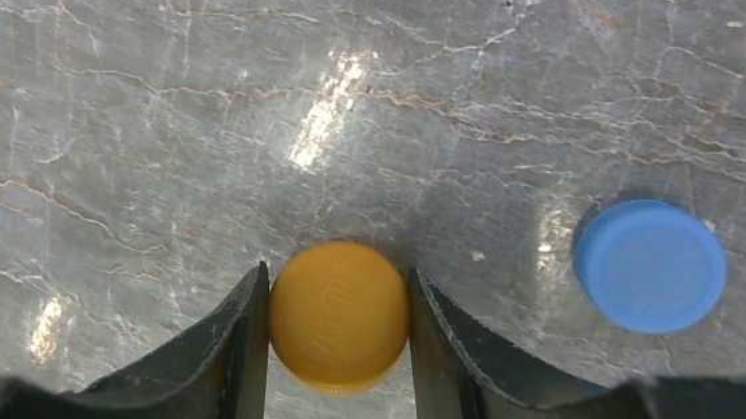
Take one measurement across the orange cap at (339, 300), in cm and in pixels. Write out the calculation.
True size ≈ 4.0 cm
Endpoints: (339, 241), (339, 394)
Size in the image = 394 - 241 = 153 px
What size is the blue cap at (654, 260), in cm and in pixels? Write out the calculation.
True size ≈ 3.2 cm
Endpoints: (602, 313), (697, 218)
Size in the image = √((697 - 602)² + (313 - 218)²) = 134 px
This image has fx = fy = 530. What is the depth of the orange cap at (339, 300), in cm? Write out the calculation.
Depth = focal length × true size / size in the image = 530 × 4.0 / 153 = 13.9 cm
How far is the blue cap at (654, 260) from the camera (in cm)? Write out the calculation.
Depth = focal length × true size / size in the image = 530 × 3.2 / 134 = 12.7 cm
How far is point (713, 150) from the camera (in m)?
0.129
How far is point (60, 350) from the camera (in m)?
0.189
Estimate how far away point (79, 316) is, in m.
0.185
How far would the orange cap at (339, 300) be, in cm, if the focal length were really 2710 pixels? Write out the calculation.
Depth = focal length × true size / size in the image = 2710 × 4.0 / 153 = 70.8 cm
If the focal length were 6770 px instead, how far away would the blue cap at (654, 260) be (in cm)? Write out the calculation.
Depth = focal length × true size / size in the image = 6770 × 3.2 / 134 = 161.7 cm
